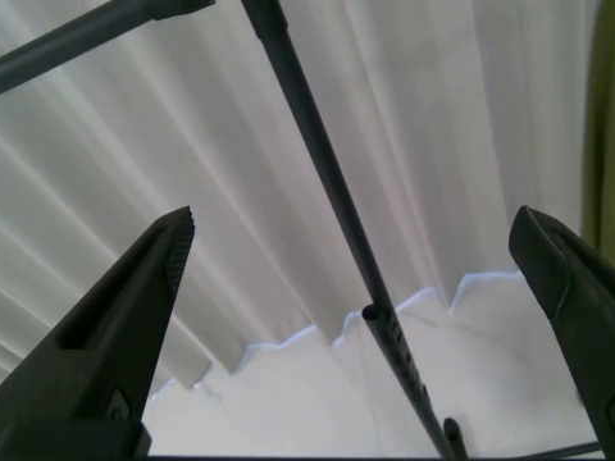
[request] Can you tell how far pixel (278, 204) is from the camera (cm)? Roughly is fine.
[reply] Pixel (278, 204) sits about 112 cm away.
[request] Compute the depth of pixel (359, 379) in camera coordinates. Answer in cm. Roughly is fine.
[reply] That's 123 cm.
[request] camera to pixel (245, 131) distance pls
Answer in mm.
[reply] Approximately 1007 mm.
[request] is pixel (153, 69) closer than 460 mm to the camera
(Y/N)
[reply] N
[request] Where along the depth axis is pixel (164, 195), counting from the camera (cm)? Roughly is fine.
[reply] 105 cm, roughly.
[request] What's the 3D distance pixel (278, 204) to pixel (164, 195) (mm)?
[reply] 291 mm or so.
